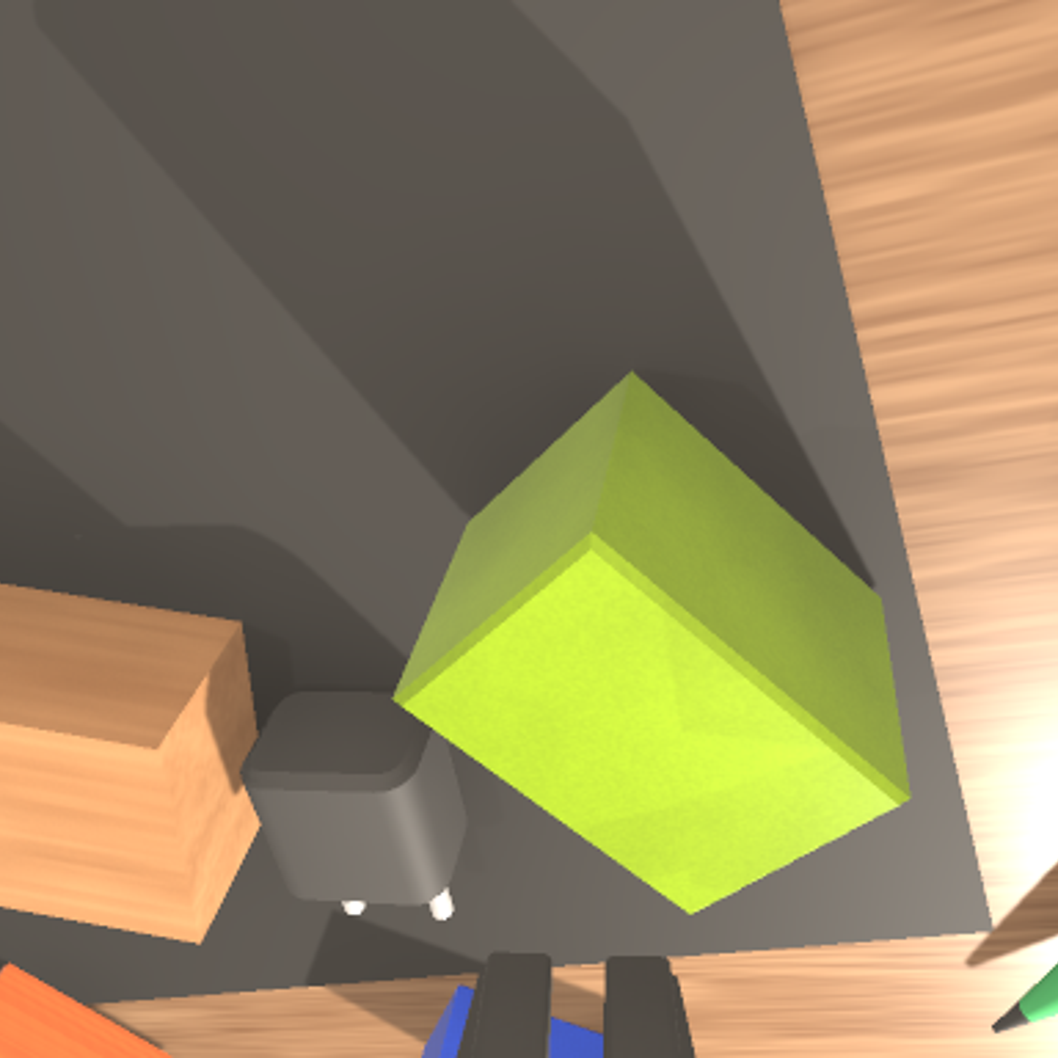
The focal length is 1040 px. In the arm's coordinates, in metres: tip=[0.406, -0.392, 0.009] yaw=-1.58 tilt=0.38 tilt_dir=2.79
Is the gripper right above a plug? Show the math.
Plug: at (356, 800)
Going straight down, the gripper lands at: (602, 840)
Error right in the picture ≈ -0.045 m
Error up in the picture ≈ -0.022 m (measured parallel to the ground, though from here the point appears above the landing spot)
Picture right, in the arm's axes = (cos(yaw), sin(yaw)) = (cos(-1.58), sin(-1.58)) = (-0.009, -1.000)
Picture up, in the arm's axes = (-sin(yaw), cos(yaw)) = (1.000, -0.009)
Move = error right × picture right + error up × picture up = -0.045 × (-0.009, -1.000) + (-0.022) × (1.000, -0.009) = (-0.022, 0.045) m
Target = tip + move = (0.406, -0.392) + (-0.022, 0.045) = (0.384, -0.347) m
Length of the move = √((-0.022)² + 0.045²) = 0.050 m
Lined up (within 0.02 m)? 0.050 ≥ 0.02, so no
